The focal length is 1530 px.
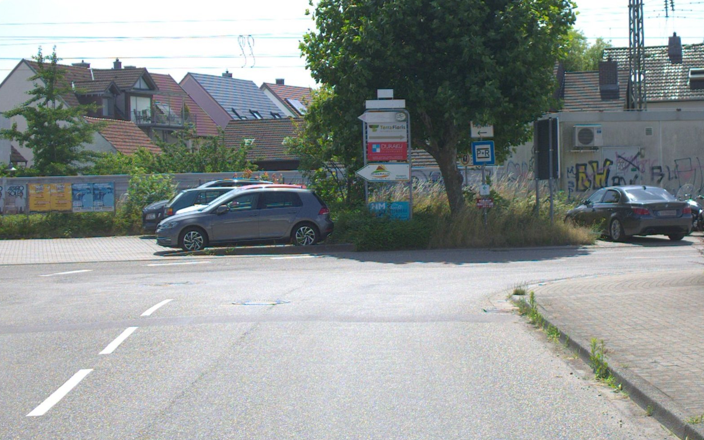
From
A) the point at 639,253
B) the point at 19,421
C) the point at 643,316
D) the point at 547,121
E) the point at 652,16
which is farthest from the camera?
the point at 652,16

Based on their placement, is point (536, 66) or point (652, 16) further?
point (652, 16)

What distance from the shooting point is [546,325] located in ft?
58.1

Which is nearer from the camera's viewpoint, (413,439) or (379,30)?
(413,439)

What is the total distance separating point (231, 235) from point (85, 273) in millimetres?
5950

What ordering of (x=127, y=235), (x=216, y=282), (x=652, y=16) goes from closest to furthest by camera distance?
(x=216, y=282)
(x=127, y=235)
(x=652, y=16)

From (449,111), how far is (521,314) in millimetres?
20906

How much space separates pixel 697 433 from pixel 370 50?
29.4 metres

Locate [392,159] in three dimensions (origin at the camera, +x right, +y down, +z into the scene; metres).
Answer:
(1.14, -1.67, 42.62)

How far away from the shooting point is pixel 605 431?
32.2 ft

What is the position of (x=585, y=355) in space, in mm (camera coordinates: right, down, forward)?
(2175, 1258, 14253)

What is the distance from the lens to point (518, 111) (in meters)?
38.5

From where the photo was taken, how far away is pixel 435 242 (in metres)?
36.8

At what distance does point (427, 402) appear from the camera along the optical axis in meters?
11.2

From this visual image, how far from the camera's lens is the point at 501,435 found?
378 inches

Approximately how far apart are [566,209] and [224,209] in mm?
8697

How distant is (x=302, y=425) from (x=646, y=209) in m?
29.1

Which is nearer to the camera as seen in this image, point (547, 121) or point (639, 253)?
point (639, 253)

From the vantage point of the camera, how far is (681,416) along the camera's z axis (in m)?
9.76

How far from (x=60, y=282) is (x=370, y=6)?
44.7 ft

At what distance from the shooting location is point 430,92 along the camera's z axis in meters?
37.6

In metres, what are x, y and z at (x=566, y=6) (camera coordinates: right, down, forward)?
(5.30, -5.24, 37.88)

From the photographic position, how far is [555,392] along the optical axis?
38.4ft
